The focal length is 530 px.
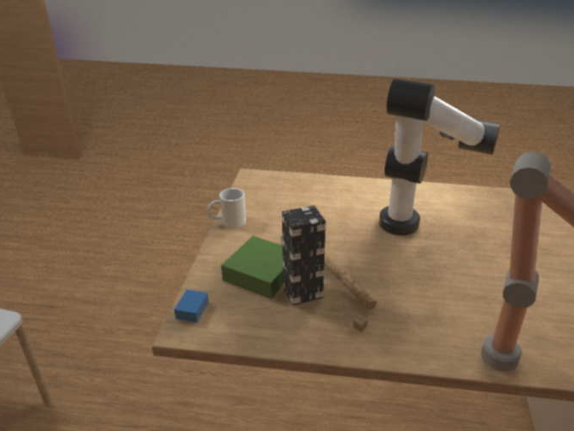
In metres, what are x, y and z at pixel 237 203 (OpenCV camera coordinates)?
(-0.134, -0.033, 1.445)

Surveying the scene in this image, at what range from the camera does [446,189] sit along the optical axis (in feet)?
5.42

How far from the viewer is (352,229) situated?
1.47 metres

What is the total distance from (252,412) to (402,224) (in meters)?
1.08

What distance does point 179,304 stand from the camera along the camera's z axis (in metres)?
1.19

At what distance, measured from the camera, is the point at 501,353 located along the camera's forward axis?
1.04 m

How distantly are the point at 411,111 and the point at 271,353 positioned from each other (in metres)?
0.62

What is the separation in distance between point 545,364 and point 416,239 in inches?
18.63

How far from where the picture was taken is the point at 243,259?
1.29 m

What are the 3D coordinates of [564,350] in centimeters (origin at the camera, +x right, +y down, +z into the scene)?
(57.9, 28.1, 109.4)

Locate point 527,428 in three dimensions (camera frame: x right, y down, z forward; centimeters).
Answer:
(91.3, 81.0, 199.4)

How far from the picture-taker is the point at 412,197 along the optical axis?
141.6 centimetres

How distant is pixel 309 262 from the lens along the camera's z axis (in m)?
1.17

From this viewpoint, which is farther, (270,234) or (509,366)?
(270,234)

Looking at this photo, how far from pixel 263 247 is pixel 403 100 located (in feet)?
1.59

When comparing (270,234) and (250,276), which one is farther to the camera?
(270,234)

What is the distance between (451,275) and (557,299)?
244 millimetres

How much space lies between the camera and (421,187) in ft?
5.46

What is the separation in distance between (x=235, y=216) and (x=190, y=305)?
35.0 centimetres

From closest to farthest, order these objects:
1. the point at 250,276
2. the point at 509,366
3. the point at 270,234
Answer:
the point at 509,366 < the point at 250,276 < the point at 270,234

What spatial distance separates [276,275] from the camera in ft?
4.05

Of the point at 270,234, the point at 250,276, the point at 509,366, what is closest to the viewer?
the point at 509,366
